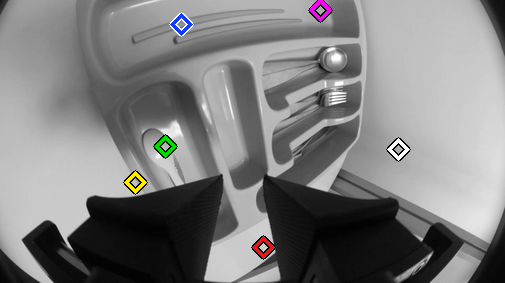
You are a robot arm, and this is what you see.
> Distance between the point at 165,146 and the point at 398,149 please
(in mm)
Around 695 millimetres.
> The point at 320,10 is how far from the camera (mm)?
Somewhere near 229 millimetres.
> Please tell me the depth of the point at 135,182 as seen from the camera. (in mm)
Close to 147 millimetres.
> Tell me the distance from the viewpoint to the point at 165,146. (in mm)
149 millimetres or so.
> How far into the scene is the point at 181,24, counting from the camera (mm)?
It's 128 millimetres away.
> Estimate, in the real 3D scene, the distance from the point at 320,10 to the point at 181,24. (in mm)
Just about 234 millimetres.
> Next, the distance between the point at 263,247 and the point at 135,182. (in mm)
roughly 324 millimetres
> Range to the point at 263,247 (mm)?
Approximately 342 millimetres.
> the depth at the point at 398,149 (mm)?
Its depth is about 466 millimetres.
